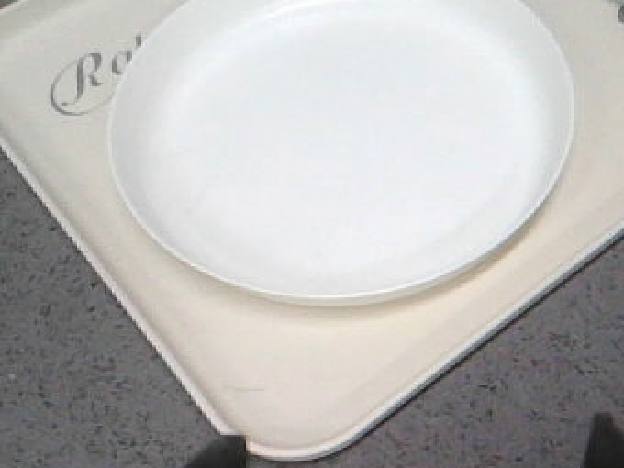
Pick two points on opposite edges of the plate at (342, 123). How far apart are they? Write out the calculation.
Physical size: about 18.3 cm
Opposite edges: (109, 127), (571, 127)
Size in the image = 571 - 109 = 462 px
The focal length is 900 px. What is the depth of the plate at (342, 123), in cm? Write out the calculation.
Depth = focal length * physical size / size in the image = 900 * 18.3 / 462 = 35.6 cm
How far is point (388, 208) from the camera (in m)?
0.349
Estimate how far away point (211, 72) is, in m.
0.391
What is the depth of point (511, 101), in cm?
37.6
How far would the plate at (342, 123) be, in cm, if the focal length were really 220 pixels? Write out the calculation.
Depth = focal length * physical size / size in the image = 220 * 18.3 / 462 = 8.7 cm
